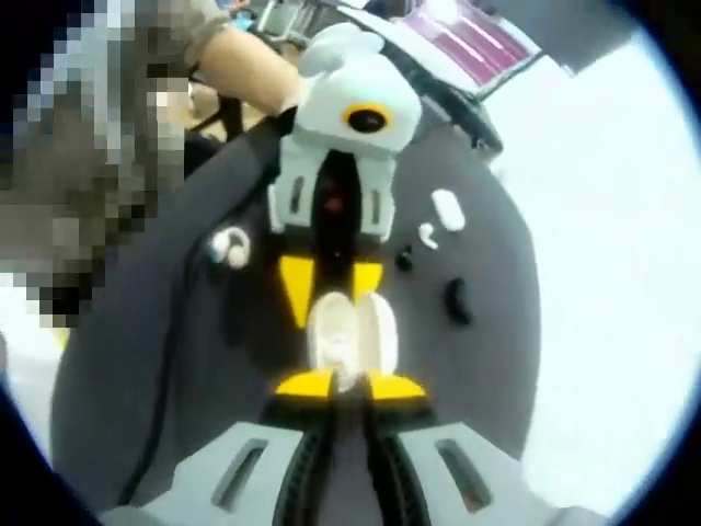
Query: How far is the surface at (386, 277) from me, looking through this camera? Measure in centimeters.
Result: It's roughly 21.8 centimeters from the lens.
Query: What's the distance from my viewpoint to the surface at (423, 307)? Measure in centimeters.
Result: That's 23.1 centimeters.
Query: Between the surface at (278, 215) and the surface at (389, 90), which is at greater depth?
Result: Probably the surface at (278, 215).
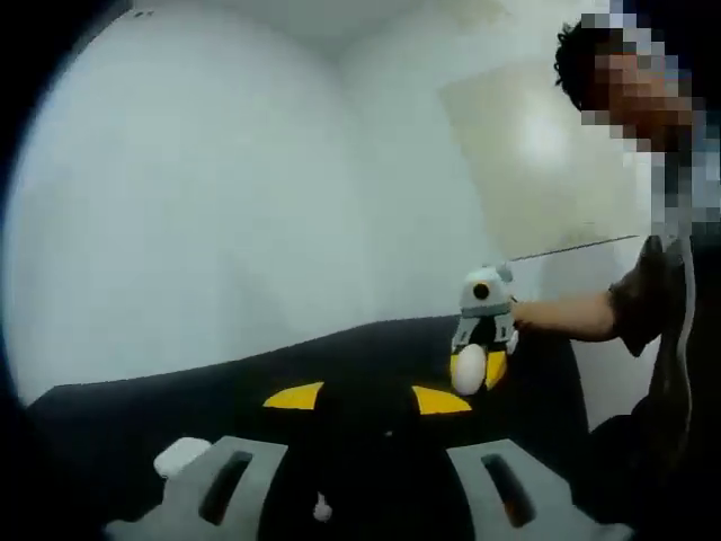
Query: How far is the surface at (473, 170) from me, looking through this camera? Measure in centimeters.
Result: It's roughly 70.6 centimeters from the lens.
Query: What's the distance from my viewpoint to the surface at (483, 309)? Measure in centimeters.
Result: That's 31.4 centimeters.
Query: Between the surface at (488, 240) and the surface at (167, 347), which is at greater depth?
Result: Probably the surface at (488, 240).
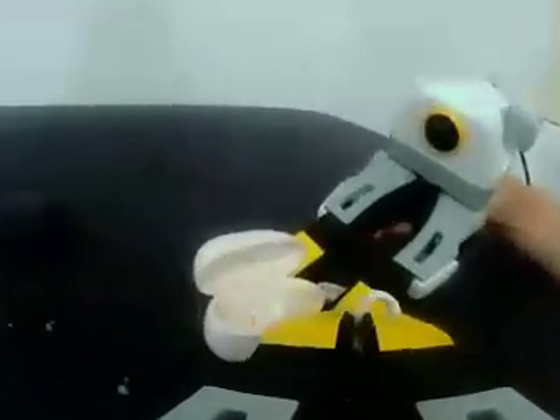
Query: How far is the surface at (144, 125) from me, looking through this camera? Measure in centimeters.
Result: It's roughly 46.3 centimeters from the lens.
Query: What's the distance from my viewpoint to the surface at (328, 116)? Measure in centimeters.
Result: That's 85.2 centimeters.
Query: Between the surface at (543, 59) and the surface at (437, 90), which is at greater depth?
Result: Probably the surface at (543, 59).
